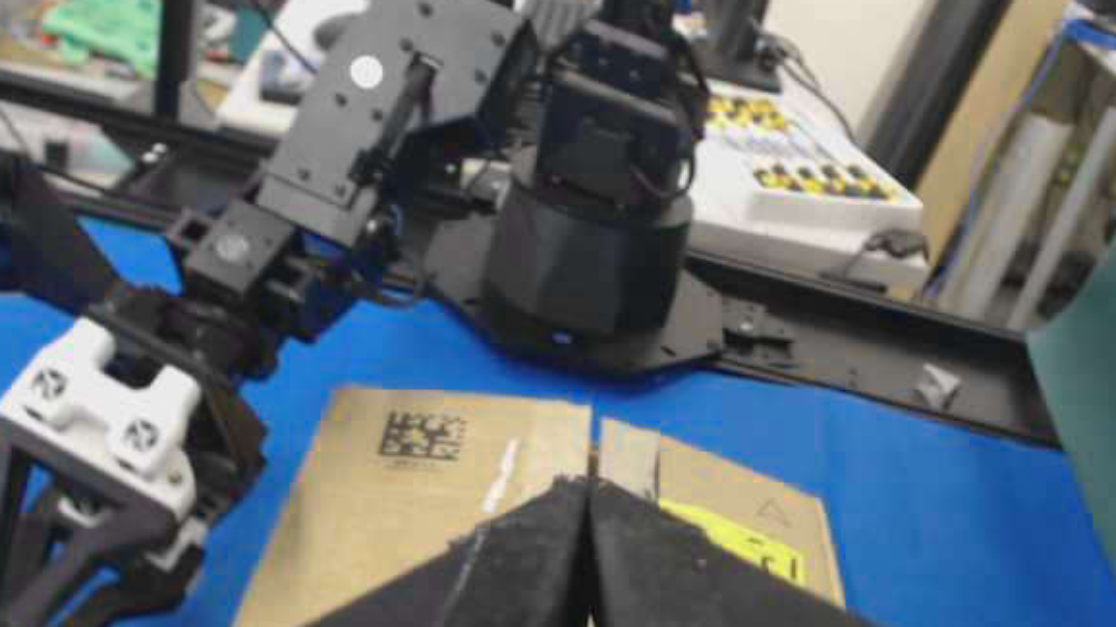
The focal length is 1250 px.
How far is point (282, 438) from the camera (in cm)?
65.5
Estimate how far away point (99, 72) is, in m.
3.376
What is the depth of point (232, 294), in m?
0.438
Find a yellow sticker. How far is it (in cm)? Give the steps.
Location: (788, 558)
Edge pixels: (661, 501), (804, 572)
Span in the image = √((804 − 661)² + (572 − 501)²) = 160 px
Physical span ≈ 6.2 cm
Distance = focal length × physical span ÷ span in the image = 1250 × 6.2 ÷ 160 = 48.4 cm
